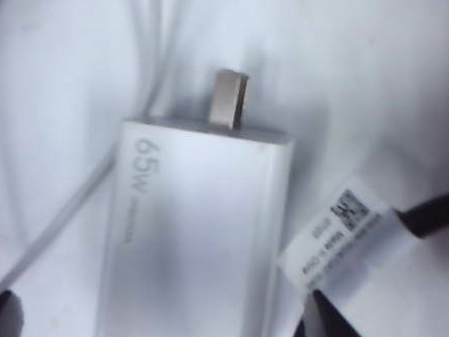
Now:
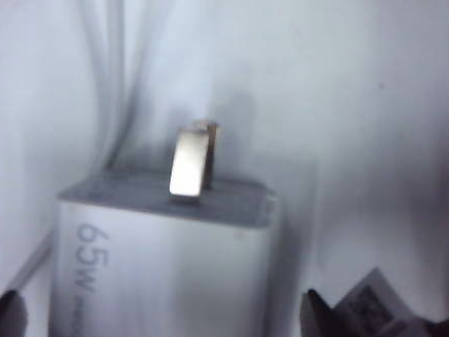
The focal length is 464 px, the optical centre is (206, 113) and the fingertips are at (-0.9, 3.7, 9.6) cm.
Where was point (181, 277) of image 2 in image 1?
[215, 181]
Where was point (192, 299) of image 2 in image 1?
[223, 199]
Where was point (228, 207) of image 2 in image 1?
[254, 134]
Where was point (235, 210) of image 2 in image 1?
[260, 136]
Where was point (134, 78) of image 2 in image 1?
[170, 41]
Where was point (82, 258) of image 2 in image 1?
[138, 167]
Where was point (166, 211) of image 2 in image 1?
[206, 131]
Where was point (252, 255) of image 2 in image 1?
[271, 164]
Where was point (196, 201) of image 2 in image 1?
[229, 130]
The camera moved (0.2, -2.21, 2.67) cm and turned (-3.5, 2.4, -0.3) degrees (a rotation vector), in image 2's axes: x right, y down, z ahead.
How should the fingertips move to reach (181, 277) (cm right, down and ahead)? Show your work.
In image 1: (215, 181)
Lens distortion: small
Without the rotation = (215, 181) rotated by (3.5, -2.4, 0.3) degrees = (195, 152)
Parallax in y = 152 - 277 = -125 px
Pixels from centre = 152 - 113 = 39 px
Depth = (focal length * move down - pixels from centre * move ahead) / parallax = (464 * (-2.21) - 39 * 2.67) / (-125) = (-1025.44 - 104.13) / (-125) = -1129.57 / (-125) = 9.0 cm
Right of the camera = (x - centre x) * depth / focal length = (181 - 206) * 9.0 / 464 = -0.5 cm
Down from the camera = (y - centre y) * depth / focal length = (277 - 113) * 9.0 / 464 = 3.2 cm
Offset = (right, down, depth) - fingertips = (-0.5, 3.2, 9.0) - (-0.9, 3.7, 9.6) = (0.4, -0.5, -0.6) cm
Is that point where the fingertips would close? yes
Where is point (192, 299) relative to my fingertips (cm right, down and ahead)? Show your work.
In image 1: (223, 199)
Lens distortion: small
Without the rotation = (223, 199) rotated by (3.5, -2.4, 0.3) degrees = (203, 170)
Parallax in y = 170 - 299 = -129 px
Pixels from centre = 170 - 113 = 57 px
Depth = (focal length * move down - pixels from centre * move ahead) / parallax = (464 * (-2.21) - 57 * 2.67) / (-129) = (-1025.44 - 152.19) / (-129) = -1177.63 / (-129) = 9.1 cm
Right of the camera = (x - centre x) * depth / focal length = (192 - 206) * 9.1 / 464 = -0.3 cm
Down from the camera = (y - centre y) * depth / focal length = (299 - 113) * 9.1 / 464 = 3.6 cm
Offset = (right, down, depth) - fingertips = (-0.3, 3.6, 9.1) - (-0.9, 3.7, 9.6) = (0.6, -0.1, -0.5) cm
Is that point where the fingertips would close? yes
